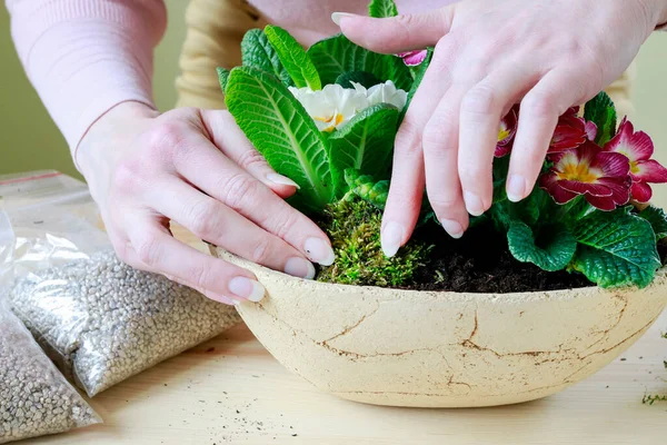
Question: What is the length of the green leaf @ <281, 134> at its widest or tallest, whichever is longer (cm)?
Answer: 11.7 cm

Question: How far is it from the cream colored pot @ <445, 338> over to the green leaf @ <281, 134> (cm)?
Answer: 19.1 cm

